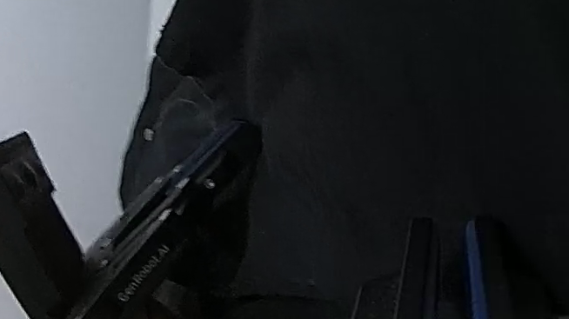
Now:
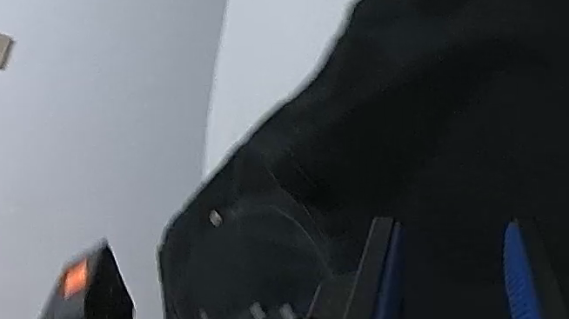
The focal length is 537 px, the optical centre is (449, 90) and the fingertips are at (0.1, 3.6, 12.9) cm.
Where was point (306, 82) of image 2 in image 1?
out of view
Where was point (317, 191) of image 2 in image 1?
[196, 63]
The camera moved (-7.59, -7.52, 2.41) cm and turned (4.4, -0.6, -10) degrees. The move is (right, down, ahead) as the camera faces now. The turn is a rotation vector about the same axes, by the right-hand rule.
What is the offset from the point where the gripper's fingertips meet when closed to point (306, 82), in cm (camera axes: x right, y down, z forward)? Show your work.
In image 1: out of view, so can't triangulate
Depth by eye: about 30.2 cm
Right of the camera: about -8.2 cm
Down from the camera: about -0.5 cm
Offset = (right, down, depth) - fingertips = (-8.2, -0.5, 30.2) - (0.1, 3.6, 12.9) = (-8.3, -4.1, 17.3) cm
Would the fingertips close on that exact spot? no
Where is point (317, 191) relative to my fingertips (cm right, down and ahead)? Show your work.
In image 1: (196, 63)
Lens distortion: too large to triangulate
Depth by eye: about 25.4 cm
Right of the camera: about -6.4 cm
Down from the camera: about 4.9 cm
Offset = (right, down, depth) - fingertips = (-6.4, 4.9, 25.4) - (0.1, 3.6, 12.9) = (-6.5, 1.3, 12.5) cm
Would the fingertips close on that exact spot? no
